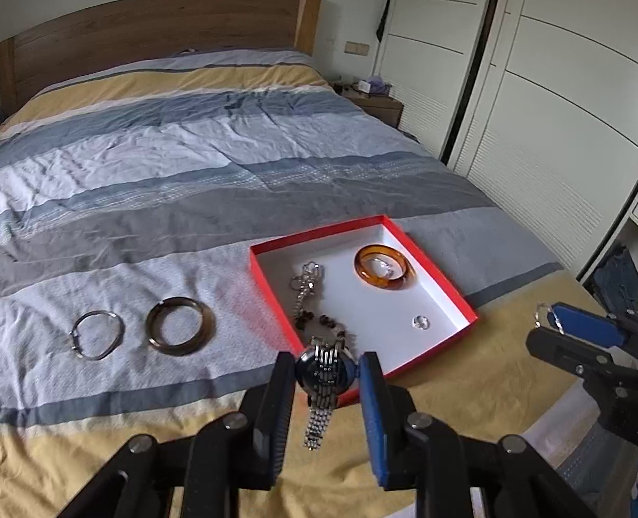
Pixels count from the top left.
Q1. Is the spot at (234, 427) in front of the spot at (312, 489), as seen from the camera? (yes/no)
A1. yes

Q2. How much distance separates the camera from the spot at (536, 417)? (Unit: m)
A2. ~0.27 m

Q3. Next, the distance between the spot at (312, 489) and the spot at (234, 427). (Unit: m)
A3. ~0.21 m

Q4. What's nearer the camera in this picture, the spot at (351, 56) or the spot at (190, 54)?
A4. the spot at (190, 54)

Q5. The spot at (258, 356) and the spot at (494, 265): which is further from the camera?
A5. the spot at (494, 265)

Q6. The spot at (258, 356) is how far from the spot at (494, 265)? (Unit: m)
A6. ~0.40 m

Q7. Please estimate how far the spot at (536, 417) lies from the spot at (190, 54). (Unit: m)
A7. ~1.73 m

